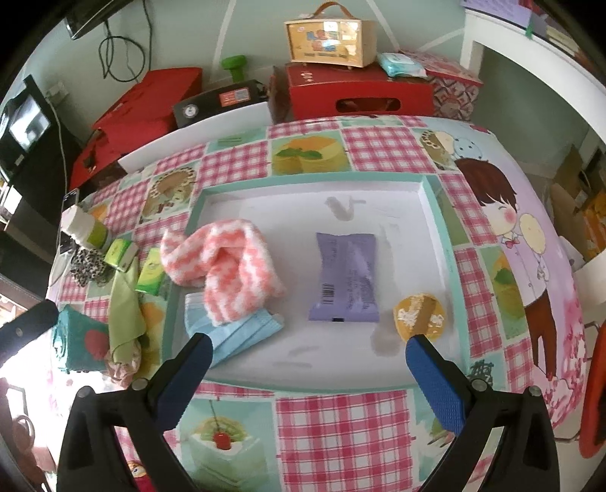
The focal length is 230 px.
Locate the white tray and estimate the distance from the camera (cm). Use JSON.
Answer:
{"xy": [432, 212], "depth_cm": 23.7}

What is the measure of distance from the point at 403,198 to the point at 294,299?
182mm

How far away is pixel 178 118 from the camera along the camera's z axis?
1.166 ft

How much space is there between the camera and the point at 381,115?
1.181 feet

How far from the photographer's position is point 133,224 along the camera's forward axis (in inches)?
12.75

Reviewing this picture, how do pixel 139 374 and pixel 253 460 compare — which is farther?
pixel 139 374

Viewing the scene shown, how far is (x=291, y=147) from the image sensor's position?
1.097 feet

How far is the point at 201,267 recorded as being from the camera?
0.734 ft

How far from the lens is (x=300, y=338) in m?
0.21

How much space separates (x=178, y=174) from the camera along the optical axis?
1.151 ft

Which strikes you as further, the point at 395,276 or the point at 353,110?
the point at 353,110

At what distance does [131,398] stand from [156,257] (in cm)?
24.7

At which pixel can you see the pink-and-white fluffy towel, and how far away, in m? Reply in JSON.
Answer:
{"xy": [227, 265], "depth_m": 0.227}

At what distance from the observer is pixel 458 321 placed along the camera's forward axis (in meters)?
0.18

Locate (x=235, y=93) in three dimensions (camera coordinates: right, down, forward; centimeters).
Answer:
(-14.3, -34.3, 35.0)

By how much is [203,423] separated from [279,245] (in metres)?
0.22

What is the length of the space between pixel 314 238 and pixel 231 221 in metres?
0.10

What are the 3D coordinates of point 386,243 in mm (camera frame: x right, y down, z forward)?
(87, -26, 245)

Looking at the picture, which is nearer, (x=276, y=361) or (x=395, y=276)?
(x=276, y=361)
